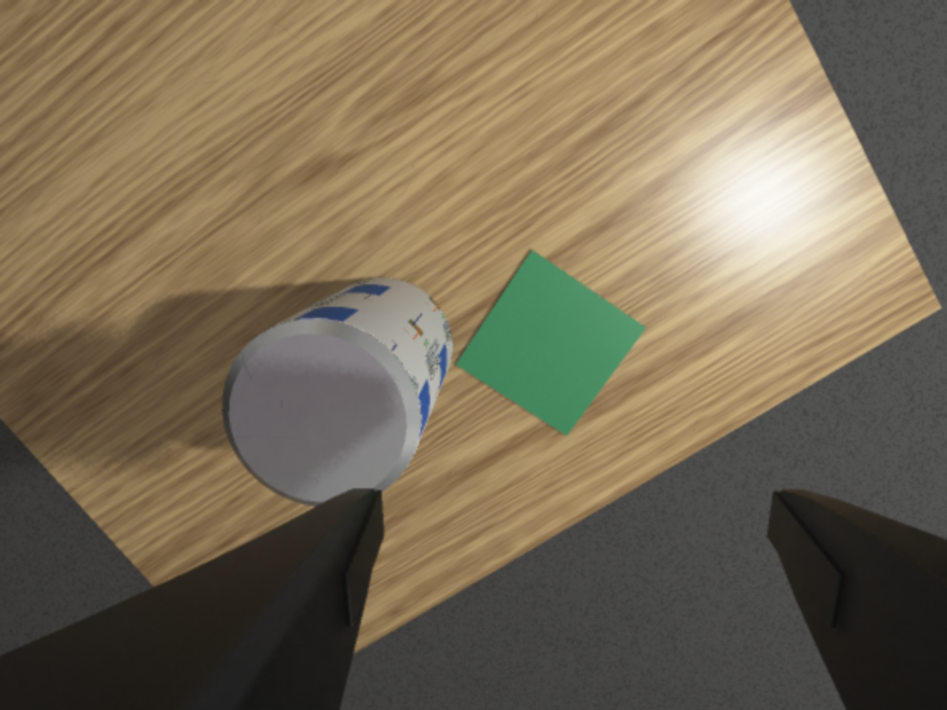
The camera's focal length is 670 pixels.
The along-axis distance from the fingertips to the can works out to 4 inches.
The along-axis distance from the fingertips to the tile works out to 9 inches.
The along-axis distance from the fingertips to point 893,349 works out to 9 inches.
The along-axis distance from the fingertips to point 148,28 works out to 9 inches.
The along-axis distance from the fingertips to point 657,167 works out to 9 inches.
